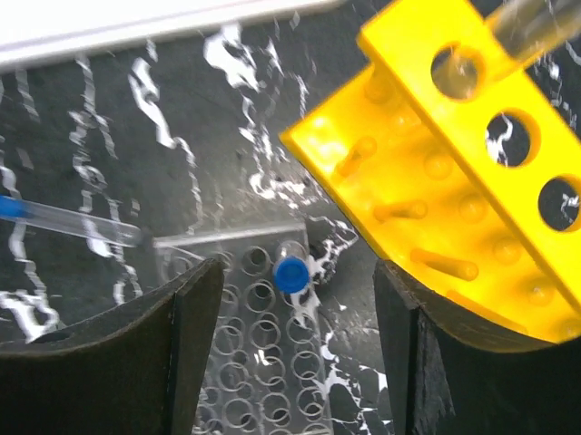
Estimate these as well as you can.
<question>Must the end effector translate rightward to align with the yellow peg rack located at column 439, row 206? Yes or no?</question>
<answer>Yes</answer>
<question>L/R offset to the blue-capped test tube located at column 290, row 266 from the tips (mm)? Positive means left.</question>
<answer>2</answer>
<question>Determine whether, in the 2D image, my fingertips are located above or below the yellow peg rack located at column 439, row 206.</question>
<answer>Below</answer>
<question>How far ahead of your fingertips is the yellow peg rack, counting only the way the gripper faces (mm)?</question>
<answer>66</answer>
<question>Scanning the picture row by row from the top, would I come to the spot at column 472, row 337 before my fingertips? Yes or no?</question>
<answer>No</answer>
